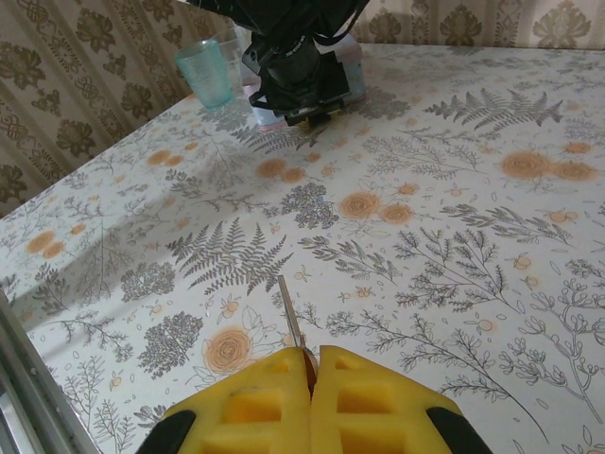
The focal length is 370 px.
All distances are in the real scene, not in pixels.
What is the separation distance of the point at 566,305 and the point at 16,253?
62.4 cm

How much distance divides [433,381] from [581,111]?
1.198 ft

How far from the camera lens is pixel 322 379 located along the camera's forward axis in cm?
7.3

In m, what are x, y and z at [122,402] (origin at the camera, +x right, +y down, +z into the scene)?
(-0.149, 0.143, 0.297)

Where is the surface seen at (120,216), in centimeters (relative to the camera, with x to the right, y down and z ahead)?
(-24.8, -1.4, 49.3)

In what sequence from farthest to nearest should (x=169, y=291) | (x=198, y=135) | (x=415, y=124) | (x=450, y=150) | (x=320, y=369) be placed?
1. (x=198, y=135)
2. (x=415, y=124)
3. (x=450, y=150)
4. (x=169, y=291)
5. (x=320, y=369)

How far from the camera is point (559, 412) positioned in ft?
0.725

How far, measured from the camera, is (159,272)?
1.300 feet

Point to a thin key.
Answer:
[290, 316]

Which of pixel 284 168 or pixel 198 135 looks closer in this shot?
pixel 284 168

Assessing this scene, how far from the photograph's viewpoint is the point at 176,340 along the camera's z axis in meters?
0.327

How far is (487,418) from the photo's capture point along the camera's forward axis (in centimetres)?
22.8

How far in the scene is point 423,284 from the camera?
307 millimetres

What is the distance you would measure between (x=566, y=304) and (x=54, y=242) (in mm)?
573

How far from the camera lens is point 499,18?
1.804ft

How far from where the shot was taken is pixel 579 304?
0.865 feet

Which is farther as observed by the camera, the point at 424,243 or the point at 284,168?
the point at 284,168

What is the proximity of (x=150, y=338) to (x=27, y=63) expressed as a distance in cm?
55.6
